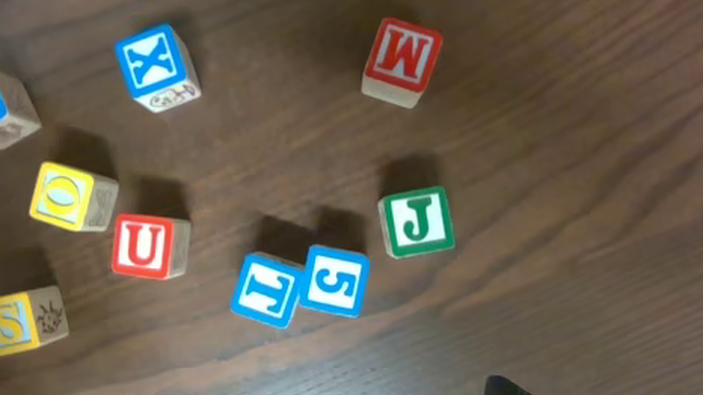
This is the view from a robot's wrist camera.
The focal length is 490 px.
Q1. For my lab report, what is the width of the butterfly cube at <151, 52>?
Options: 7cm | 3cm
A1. 3cm

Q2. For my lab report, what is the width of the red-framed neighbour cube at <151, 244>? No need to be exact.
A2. 4cm

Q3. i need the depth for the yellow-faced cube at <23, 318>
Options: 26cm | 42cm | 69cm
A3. 26cm

